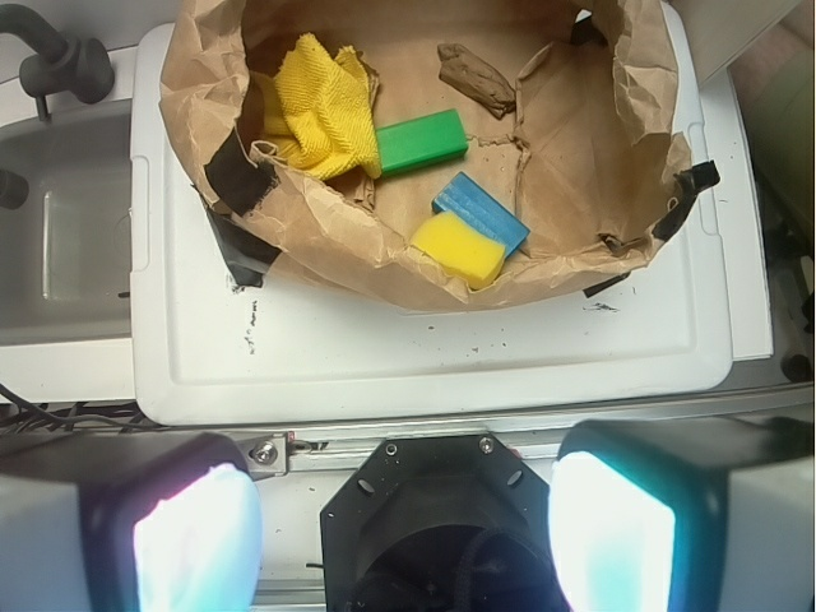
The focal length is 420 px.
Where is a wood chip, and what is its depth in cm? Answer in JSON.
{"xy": [474, 75], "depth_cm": 28.0}
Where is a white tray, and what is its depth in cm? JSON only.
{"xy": [421, 351], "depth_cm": 28.4}
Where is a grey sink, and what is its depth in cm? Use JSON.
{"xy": [65, 242], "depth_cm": 37.9}
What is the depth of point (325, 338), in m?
0.285
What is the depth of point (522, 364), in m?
0.282
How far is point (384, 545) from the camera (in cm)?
20.2
